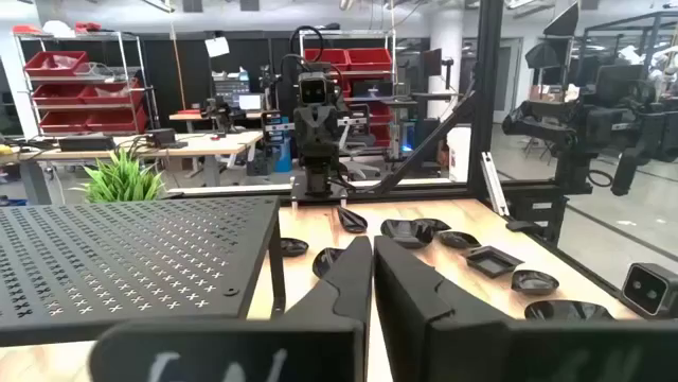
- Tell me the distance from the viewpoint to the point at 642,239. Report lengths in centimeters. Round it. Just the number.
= 251
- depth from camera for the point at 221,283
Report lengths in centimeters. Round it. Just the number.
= 22
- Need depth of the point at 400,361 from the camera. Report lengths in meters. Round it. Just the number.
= 0.08
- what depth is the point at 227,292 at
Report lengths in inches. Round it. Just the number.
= 8
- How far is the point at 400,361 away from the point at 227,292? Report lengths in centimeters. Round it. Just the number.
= 16
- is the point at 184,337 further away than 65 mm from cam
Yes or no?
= No.
